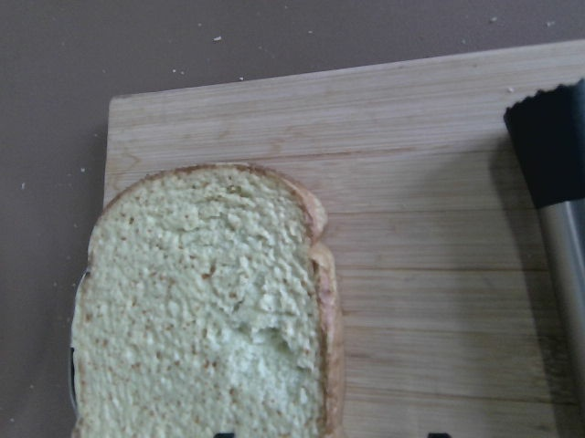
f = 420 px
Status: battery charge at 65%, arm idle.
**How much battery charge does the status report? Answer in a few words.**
65% charge

**camera to the spot at pixel (397,282) distance pls
Measure in centimetres.**
17.4

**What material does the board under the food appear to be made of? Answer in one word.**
Wood

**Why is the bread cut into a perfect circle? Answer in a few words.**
It isn't; it's a loaf-shaped slice.

**From the viewpoint of this shot, is the bread located at (201,310) under 40 cm away? Write 1 for yes and 0 for no.**
1

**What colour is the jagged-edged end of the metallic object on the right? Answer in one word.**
Black

